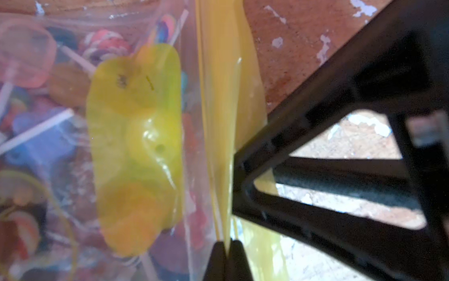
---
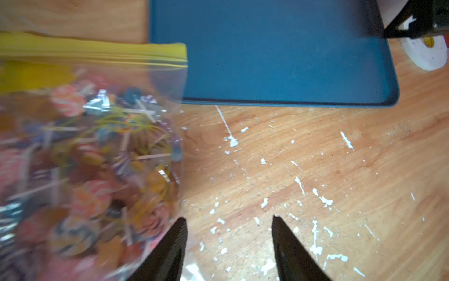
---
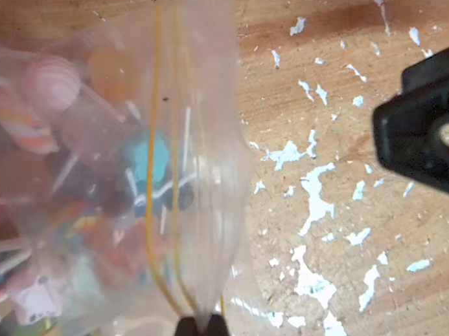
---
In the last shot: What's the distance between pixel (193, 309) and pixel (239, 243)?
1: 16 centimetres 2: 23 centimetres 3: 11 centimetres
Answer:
3: 11 centimetres
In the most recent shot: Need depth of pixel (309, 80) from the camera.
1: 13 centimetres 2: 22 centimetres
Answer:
2: 22 centimetres
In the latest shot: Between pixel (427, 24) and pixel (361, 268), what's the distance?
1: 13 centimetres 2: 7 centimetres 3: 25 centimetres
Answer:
1: 13 centimetres
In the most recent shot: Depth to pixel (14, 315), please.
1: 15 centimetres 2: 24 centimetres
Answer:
1: 15 centimetres
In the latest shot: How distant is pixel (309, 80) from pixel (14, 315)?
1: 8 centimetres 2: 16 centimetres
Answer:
2: 16 centimetres
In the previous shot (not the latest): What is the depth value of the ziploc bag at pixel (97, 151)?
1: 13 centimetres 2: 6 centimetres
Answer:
1: 13 centimetres
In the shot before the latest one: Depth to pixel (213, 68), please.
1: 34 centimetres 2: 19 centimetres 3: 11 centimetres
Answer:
2: 19 centimetres
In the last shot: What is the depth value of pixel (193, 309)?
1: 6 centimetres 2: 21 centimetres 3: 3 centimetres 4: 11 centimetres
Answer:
4: 11 centimetres
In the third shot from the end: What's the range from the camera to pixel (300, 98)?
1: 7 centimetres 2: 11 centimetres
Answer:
1: 7 centimetres
